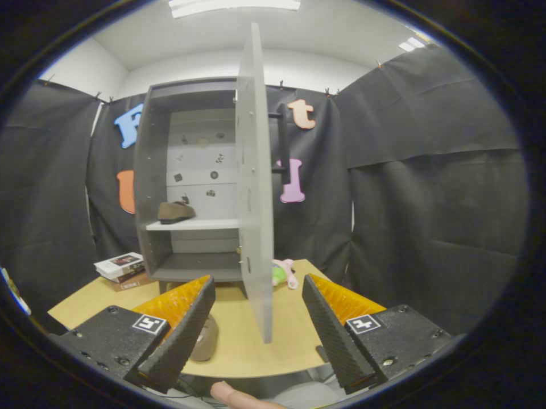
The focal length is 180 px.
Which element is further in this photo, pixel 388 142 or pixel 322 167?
pixel 322 167

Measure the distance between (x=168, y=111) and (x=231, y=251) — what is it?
84.8cm

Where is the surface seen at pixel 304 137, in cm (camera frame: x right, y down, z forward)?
(21.0, -49.5, 109.5)

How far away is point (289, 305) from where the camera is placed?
1.848 ft

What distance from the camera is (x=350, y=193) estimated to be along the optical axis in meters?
1.125

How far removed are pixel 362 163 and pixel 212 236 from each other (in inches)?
36.84

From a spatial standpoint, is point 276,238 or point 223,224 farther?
point 276,238

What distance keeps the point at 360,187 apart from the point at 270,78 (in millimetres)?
1118

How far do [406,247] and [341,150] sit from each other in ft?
2.577

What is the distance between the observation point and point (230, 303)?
574 millimetres

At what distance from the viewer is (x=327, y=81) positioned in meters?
1.148

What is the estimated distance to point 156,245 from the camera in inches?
23.59

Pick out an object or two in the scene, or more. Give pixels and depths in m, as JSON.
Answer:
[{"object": "top book", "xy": [119, 264], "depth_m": 0.553}, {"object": "shoe cabinet", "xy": [154, 170], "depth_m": 0.615}, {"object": "soft toy", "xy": [284, 273], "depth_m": 0.701}, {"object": "table", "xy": [251, 341], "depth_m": 0.363}, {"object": "shelf", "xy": [194, 225], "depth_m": 0.561}]

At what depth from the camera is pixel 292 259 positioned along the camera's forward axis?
112.3 cm

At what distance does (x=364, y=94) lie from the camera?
77.0 cm

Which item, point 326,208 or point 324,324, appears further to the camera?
point 326,208

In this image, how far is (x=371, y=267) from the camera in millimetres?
925

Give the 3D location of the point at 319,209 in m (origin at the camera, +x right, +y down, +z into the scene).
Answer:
(0.294, 0.038, 1.135)
